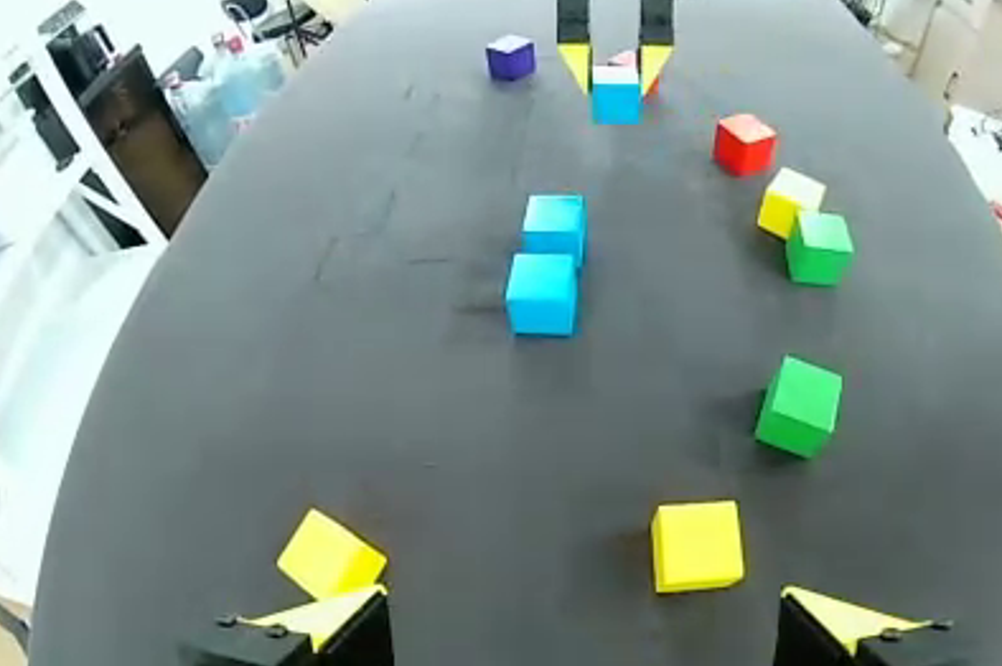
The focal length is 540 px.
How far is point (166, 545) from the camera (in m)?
0.22
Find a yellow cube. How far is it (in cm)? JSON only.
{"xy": [695, 535], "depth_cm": 19.4}
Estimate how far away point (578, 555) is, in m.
0.22
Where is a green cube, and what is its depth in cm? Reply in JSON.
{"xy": [802, 400], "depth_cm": 21.9}
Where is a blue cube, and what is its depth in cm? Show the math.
Pixel: (542, 285)
Edges: (541, 255), (541, 334)
Apparent span = 334 − 255 = 79 px
Actual span ≈ 3.9 cm
Distance = focal length × actual span ÷ apparent span = 540 × 3.9 ÷ 79 = 26.7 cm
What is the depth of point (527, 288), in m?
0.25
